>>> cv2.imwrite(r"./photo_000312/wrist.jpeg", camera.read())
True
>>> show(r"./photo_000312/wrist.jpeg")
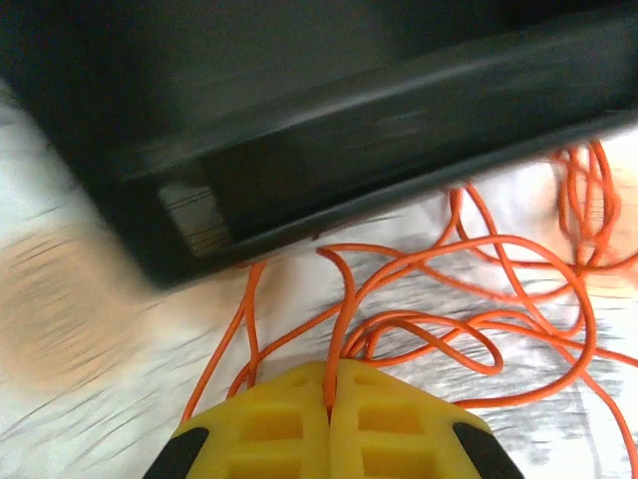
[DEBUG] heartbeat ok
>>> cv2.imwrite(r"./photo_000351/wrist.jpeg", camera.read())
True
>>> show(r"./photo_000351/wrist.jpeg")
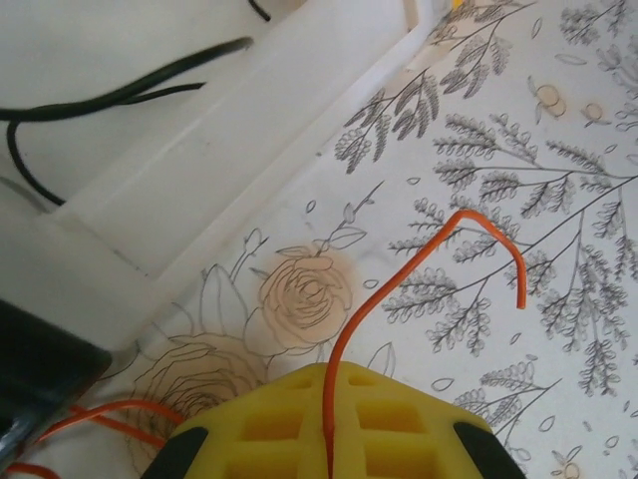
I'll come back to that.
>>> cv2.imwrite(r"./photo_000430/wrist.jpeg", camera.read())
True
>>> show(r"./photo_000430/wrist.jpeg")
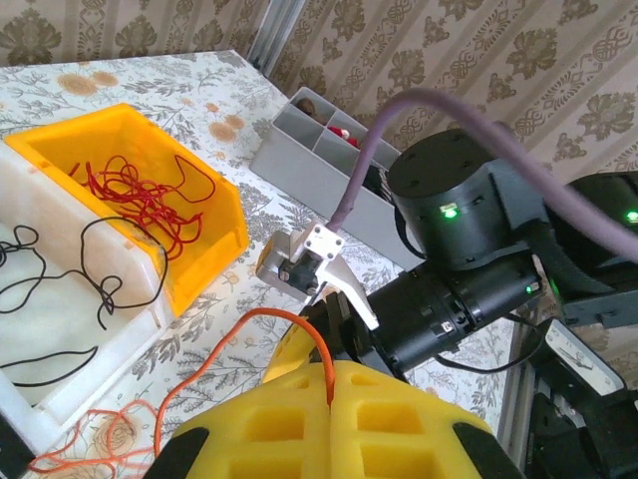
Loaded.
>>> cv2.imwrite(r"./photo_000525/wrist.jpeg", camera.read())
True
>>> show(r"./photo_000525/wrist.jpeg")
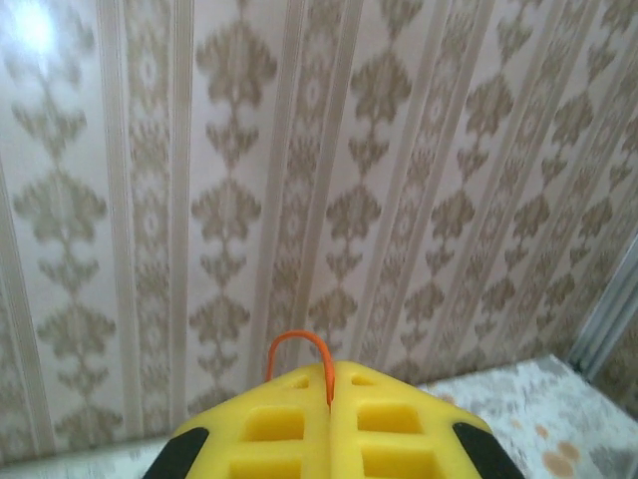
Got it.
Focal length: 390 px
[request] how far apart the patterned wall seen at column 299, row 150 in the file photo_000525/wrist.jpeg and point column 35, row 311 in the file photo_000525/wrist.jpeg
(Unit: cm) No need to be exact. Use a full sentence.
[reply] Between the patterned wall seen at column 299, row 150 in the file photo_000525/wrist.jpeg and point column 35, row 311 in the file photo_000525/wrist.jpeg, the distance is 30 cm.
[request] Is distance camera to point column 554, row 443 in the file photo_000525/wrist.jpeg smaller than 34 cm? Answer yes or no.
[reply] no
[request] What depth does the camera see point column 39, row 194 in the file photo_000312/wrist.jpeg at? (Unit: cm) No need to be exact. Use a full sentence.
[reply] From where the picture was taken, point column 39, row 194 in the file photo_000312/wrist.jpeg is about 10 cm away.
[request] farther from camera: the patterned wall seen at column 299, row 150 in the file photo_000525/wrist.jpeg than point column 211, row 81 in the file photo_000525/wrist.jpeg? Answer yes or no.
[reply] yes
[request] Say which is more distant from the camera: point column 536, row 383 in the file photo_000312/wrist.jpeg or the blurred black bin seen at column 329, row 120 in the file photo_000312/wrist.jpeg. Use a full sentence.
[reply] Of point column 536, row 383 in the file photo_000312/wrist.jpeg and the blurred black bin seen at column 329, row 120 in the file photo_000312/wrist.jpeg, the one sitting further away is point column 536, row 383 in the file photo_000312/wrist.jpeg.
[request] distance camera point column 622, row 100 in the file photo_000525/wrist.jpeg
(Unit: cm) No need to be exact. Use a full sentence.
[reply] Point column 622, row 100 in the file photo_000525/wrist.jpeg lies at roughly 51 cm from the camera.
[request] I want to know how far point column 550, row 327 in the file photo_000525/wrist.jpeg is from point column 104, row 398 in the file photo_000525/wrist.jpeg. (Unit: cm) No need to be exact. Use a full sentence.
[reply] The real-world distance between point column 550, row 327 in the file photo_000525/wrist.jpeg and point column 104, row 398 in the file photo_000525/wrist.jpeg is approximately 72 cm.
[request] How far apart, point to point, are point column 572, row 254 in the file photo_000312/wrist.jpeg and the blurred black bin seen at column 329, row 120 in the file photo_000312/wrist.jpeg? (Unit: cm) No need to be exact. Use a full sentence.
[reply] The estimated distance from the blurred black bin seen at column 329, row 120 in the file photo_000312/wrist.jpeg to point column 572, row 254 in the file photo_000312/wrist.jpeg is 9 cm.
